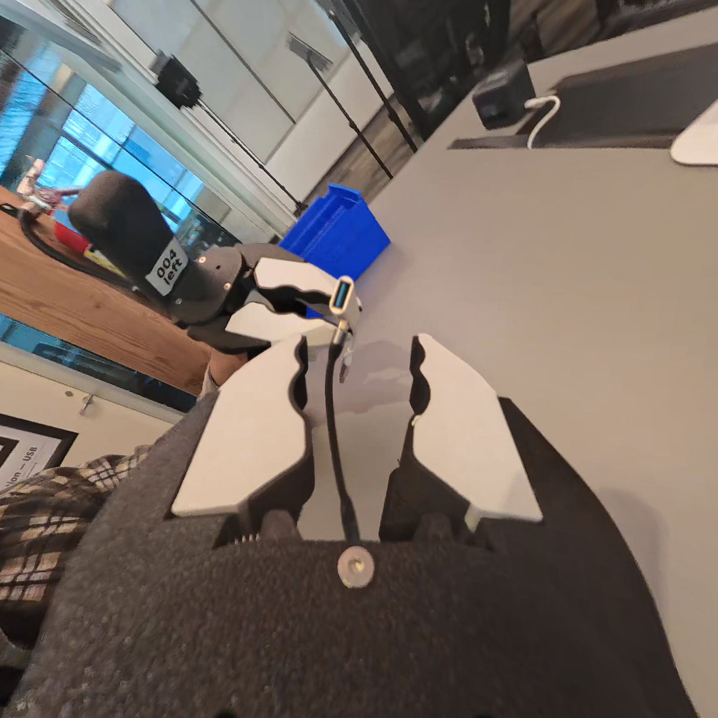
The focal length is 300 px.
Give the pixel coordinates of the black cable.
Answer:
[332,419]

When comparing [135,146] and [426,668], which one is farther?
[135,146]

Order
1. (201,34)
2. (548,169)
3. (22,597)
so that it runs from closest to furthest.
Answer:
(22,597)
(548,169)
(201,34)

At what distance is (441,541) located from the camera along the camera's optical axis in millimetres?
56

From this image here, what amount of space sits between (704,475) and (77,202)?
1.217ft

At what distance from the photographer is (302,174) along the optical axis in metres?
4.566

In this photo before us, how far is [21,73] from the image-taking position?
2.880 metres

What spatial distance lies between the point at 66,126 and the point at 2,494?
197.84 inches

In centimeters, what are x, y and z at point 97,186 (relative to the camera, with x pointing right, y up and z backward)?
(-14.7, 9.7, -16.9)

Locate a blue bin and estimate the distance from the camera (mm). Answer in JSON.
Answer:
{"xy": [338, 233], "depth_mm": 489}

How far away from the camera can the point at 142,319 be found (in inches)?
28.08

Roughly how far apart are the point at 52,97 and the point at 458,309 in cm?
513.9

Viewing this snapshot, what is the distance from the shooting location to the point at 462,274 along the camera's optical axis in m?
0.372

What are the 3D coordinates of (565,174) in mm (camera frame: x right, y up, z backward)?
(234, 209, -341)

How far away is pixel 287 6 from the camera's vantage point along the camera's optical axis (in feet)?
11.871

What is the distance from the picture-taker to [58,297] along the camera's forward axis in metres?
0.642

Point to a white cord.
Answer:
[554,112]

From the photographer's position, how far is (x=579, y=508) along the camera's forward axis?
2.46 inches

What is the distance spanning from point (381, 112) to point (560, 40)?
292.4 centimetres

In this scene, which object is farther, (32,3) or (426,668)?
(32,3)

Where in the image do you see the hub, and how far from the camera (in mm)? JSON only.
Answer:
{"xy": [344, 297], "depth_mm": 148}
